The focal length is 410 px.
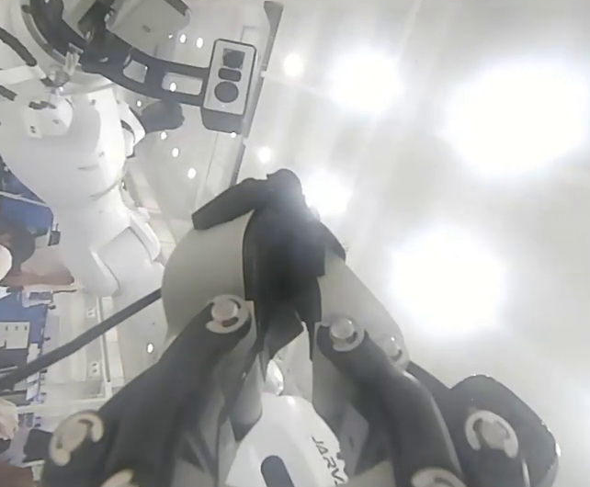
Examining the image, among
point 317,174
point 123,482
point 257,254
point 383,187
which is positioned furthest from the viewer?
point 317,174

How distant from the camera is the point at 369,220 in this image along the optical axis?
3.81 meters

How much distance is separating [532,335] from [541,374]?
0.733 feet

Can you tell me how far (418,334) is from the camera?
315.6 centimetres

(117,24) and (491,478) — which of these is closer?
(491,478)

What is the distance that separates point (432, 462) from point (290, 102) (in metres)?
5.62

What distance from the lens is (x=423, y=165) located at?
3.25 m

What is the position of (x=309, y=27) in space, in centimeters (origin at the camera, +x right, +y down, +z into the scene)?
(17.9, -270.7, 495.8)

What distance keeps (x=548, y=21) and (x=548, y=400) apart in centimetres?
230.0

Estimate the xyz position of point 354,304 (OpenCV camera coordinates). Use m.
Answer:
(0.016, 0.016, 0.113)

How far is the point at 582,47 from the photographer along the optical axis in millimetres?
2319

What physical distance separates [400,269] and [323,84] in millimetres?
2509

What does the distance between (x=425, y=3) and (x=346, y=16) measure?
3.715 ft

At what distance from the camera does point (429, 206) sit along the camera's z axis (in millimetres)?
3184

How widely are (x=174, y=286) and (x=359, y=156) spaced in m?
3.96

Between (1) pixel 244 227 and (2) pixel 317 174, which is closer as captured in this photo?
(1) pixel 244 227

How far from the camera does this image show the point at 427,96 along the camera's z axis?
3.23 metres

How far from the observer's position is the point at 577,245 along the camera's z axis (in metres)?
2.31

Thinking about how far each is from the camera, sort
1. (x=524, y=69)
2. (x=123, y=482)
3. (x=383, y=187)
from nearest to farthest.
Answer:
(x=123, y=482)
(x=524, y=69)
(x=383, y=187)

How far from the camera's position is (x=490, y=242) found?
2.73 m

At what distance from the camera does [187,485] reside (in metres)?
0.07

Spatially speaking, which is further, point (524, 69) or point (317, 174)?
point (317, 174)

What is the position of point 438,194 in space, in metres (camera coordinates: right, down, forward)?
(1.105, -0.390, 3.122)
